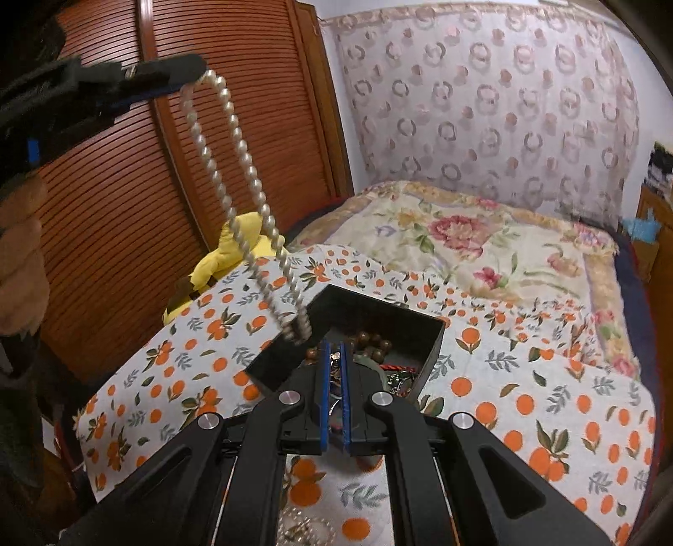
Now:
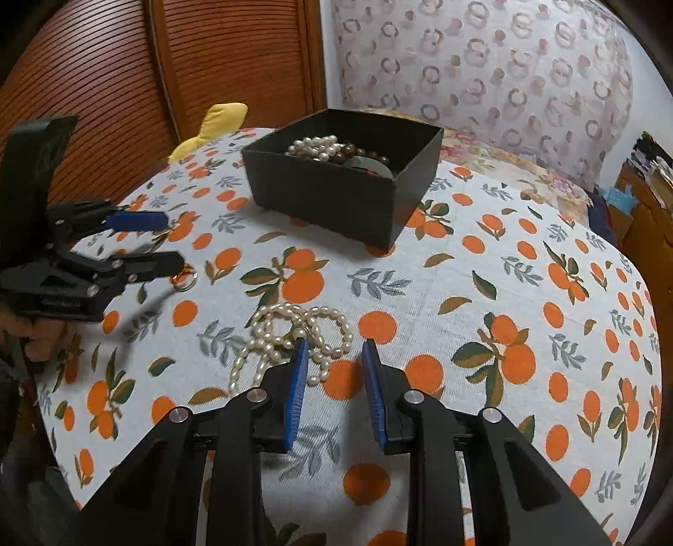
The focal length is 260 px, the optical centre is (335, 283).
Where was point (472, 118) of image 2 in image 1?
[492, 172]
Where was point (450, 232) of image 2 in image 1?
hidden
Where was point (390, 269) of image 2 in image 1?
[373, 484]
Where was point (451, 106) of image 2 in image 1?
[470, 162]
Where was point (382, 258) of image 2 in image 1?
[369, 473]
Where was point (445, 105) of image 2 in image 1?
[464, 162]
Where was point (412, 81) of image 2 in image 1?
[429, 141]
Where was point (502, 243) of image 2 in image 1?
hidden
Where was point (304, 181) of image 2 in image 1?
hidden
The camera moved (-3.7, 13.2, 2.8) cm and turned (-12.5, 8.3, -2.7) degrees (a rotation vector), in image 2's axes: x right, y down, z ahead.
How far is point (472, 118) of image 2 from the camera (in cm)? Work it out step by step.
In image 1: (492, 172)
Lens distortion: too large to triangulate
Depth ≈ 142.2 cm
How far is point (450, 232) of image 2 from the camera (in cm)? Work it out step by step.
In image 1: hidden, so can't triangulate
Depth ≈ 18.5 cm
